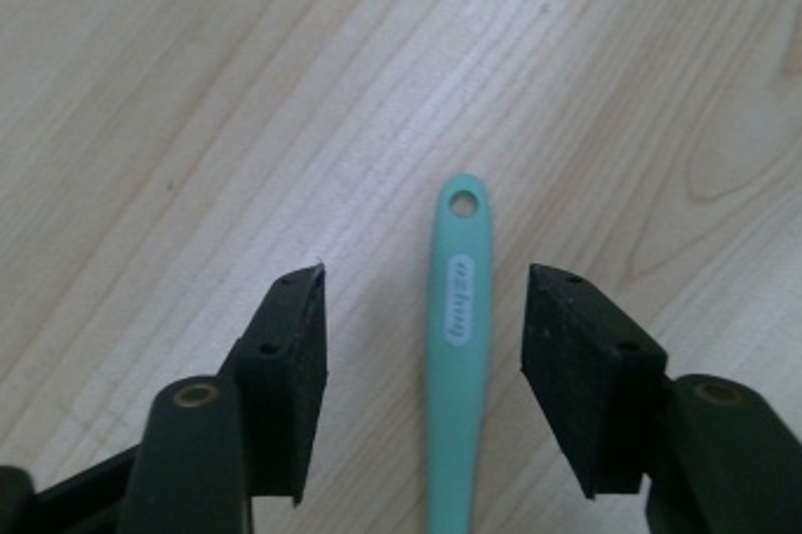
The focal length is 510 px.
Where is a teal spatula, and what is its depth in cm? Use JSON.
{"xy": [457, 384], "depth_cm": 14.0}
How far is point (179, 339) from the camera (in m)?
0.155
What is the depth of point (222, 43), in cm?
15.3
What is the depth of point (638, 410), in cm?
7.2
